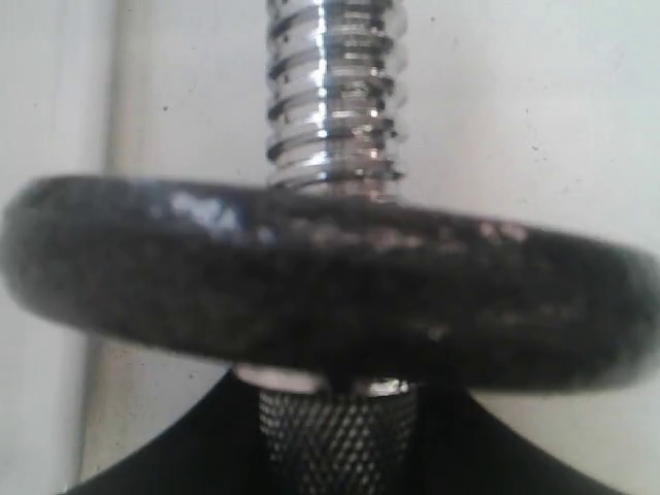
- depth gap the point at x=645, y=105 vs the dumbbell bar near x=335, y=93 (meters): 0.057
- sensor-to-point at x=88, y=37 distance (meters): 0.137
- which nearer the point at x=469, y=107 or the point at x=303, y=80: point at x=303, y=80
- camera proximity the point at x=549, y=222 vs the point at x=344, y=67: point at x=344, y=67
- camera depth of the point at x=566, y=96 (meters): 0.142
